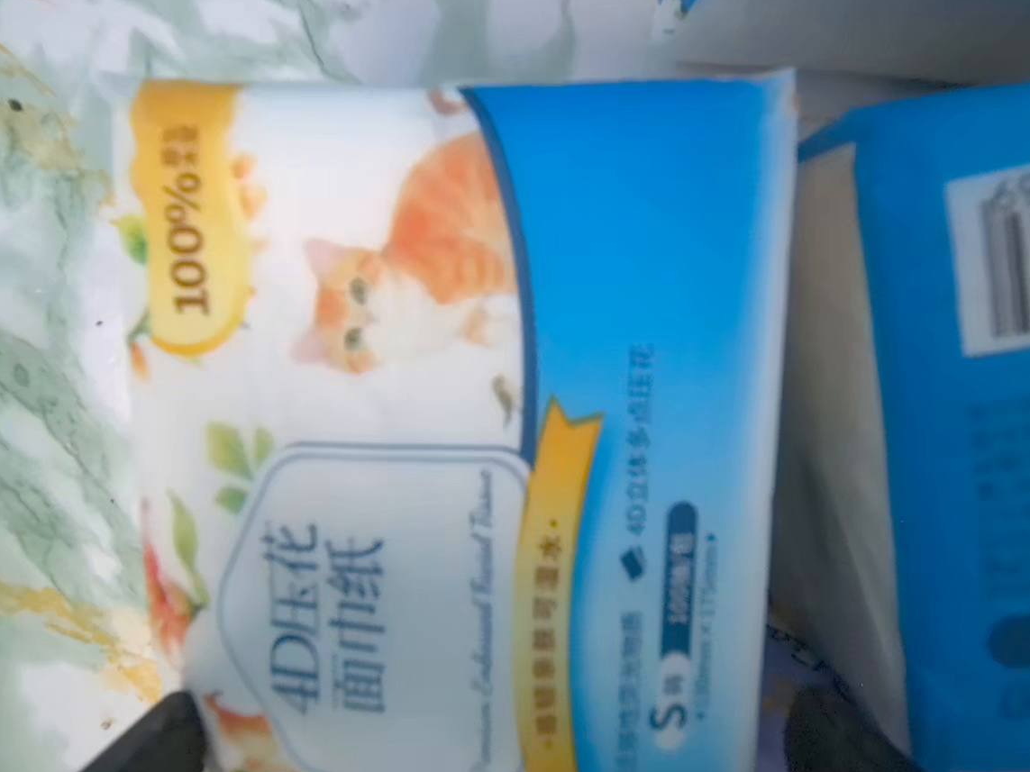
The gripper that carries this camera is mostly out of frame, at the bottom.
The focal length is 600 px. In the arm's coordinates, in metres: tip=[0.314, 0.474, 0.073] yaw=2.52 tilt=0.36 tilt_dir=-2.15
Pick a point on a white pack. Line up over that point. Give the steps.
White pack: at (423, 414)
Where the gripper would land: (483, 725)
Error right in the image ≈ -0.007 m
Error up in the image ≈ 0.048 m
Image right, in the arm's axes = (cos(yaw), sin(yaw)) = (cos(2.52), sin(2.52)) = (-0.813, 0.582)
Image up, in the arm's axes = (-sin(yaw), cos(yaw)) = (-0.582, -0.813)
Move = error right * image right + error up * image up = -0.007 * (-0.813, 0.582) + 0.048 * (-0.582, -0.813) = (-0.022, -0.043) m
Target = tip + move = (0.314, 0.474) + (-0.022, -0.043) = (0.292, 0.431) m
Length of the move = sqrt((-0.022)^2 + (-0.043)^2) = 0.048 m
Lined up already (within 0.02 m)? 0.048 >= 0.02, so no
